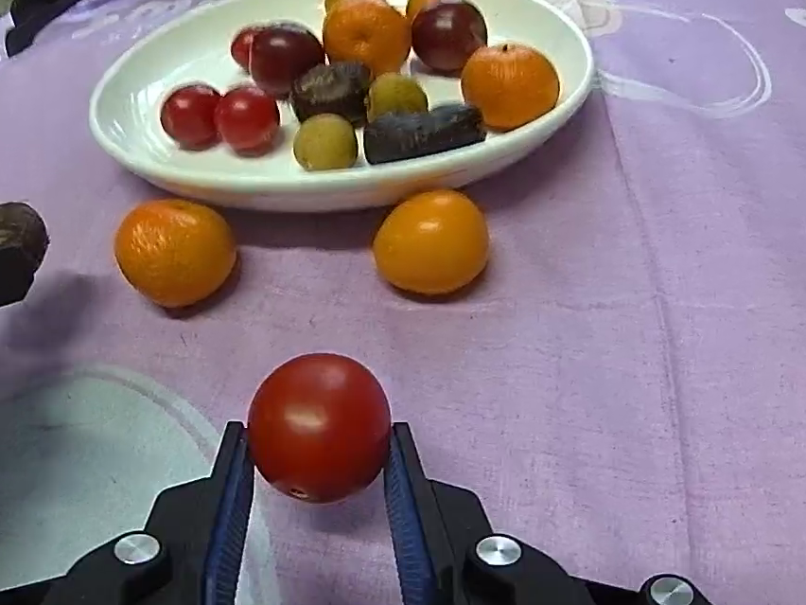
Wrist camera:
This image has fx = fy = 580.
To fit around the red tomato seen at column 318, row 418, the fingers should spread 2.8 centimeters.
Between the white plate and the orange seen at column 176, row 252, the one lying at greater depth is the white plate.
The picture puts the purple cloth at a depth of 15.4 centimeters.
